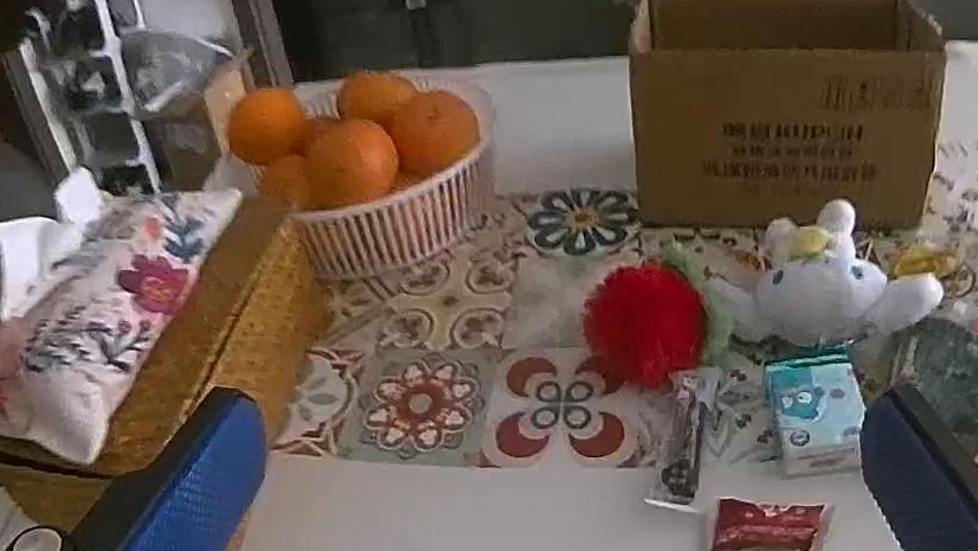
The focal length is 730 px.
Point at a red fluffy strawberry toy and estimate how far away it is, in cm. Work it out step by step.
Location: (645, 325)
Endpoints: (593, 353), (704, 292)
Size in pixels = √((704 − 593)² + (353 − 292)²) = 127 px
Actual size ≈ 7.7 cm
Depth = focal length × actual size / size in pixels = 730 × 7.7 / 127 = 44.3 cm
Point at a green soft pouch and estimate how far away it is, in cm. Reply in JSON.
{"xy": [957, 360], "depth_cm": 38.4}
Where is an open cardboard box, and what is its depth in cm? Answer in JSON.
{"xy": [785, 117], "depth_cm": 50.5}
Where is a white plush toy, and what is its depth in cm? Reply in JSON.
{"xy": [832, 289], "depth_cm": 41.8}
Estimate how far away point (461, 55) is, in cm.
92.6
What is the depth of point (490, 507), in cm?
38.1
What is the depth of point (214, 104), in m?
1.731
